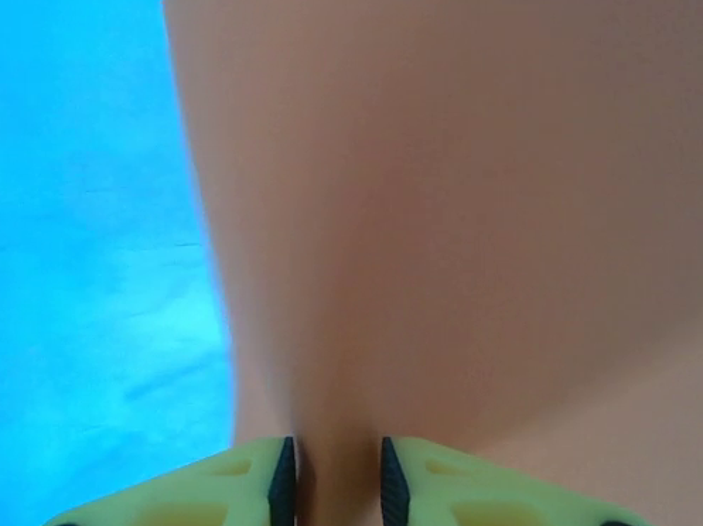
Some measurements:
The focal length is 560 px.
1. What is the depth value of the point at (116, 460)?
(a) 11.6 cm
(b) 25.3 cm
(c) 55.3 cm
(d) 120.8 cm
(b)
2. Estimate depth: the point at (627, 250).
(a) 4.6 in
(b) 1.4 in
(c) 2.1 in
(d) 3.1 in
(a)
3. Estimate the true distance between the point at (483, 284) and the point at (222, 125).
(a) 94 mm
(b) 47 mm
(a)
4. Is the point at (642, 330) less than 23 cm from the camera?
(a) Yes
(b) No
(a)
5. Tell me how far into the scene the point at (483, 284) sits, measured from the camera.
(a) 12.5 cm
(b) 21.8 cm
(a)
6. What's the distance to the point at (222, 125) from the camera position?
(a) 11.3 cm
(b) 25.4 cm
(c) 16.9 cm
(c)
